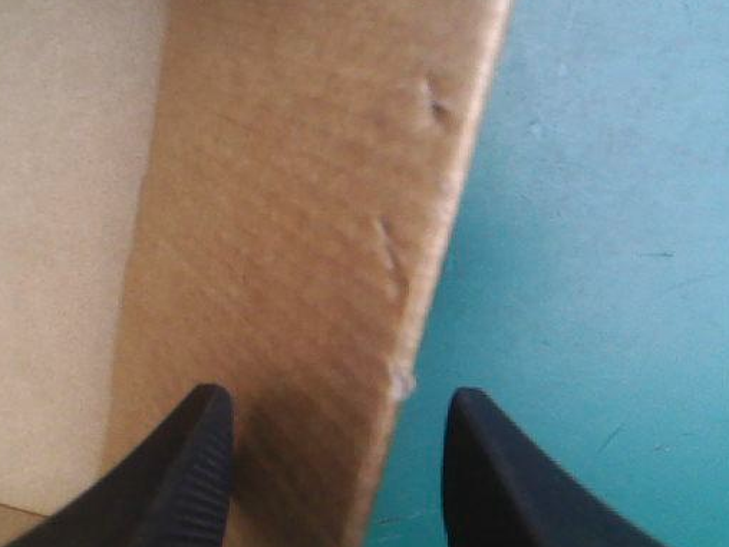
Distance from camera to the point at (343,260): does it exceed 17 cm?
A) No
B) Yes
A
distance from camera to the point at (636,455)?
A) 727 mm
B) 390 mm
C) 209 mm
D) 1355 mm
C
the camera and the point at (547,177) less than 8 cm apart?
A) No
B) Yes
A
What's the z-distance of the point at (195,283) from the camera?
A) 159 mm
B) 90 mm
A
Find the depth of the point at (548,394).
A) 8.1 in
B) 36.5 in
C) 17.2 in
A
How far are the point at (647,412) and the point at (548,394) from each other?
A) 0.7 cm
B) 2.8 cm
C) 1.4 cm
B
